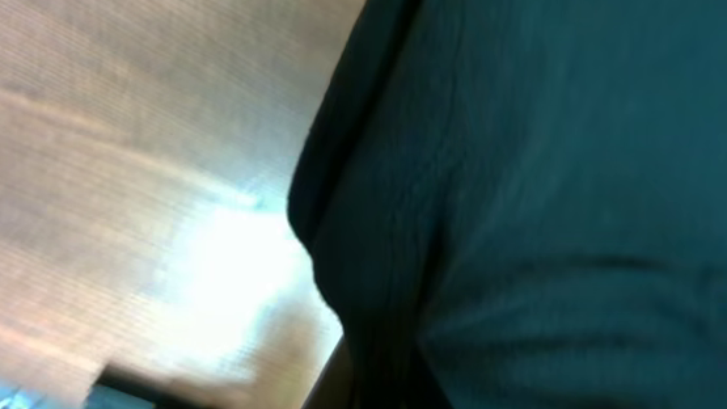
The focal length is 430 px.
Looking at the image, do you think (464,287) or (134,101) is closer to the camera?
(464,287)

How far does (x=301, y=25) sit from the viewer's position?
252 millimetres

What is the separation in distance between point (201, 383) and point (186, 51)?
26.9 cm

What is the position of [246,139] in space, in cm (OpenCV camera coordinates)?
(-7.5, -4.2, 28.1)

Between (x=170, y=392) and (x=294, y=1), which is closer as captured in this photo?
(x=294, y=1)

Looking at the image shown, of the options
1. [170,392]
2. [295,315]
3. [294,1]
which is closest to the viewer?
[294,1]

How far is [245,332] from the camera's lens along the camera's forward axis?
34.4 cm

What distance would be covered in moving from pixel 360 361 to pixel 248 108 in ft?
0.74

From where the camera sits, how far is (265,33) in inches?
10.02

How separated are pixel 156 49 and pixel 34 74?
0.261 ft

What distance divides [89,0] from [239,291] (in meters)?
0.21

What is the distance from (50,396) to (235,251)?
23.2cm

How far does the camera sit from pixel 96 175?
295 millimetres

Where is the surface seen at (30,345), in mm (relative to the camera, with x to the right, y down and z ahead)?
(-271, 115, 357)

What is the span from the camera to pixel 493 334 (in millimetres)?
202

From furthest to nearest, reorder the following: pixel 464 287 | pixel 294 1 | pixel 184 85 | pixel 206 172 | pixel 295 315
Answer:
pixel 295 315
pixel 206 172
pixel 184 85
pixel 294 1
pixel 464 287

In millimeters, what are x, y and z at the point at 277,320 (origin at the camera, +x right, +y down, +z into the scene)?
(-68, 91, 338)

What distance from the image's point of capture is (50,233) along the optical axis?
31.5 centimetres

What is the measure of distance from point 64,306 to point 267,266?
16.7 centimetres

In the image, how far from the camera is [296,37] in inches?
10.02

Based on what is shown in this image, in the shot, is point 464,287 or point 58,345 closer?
point 464,287

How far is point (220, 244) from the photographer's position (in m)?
0.31

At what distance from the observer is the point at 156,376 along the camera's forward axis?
1.202 ft
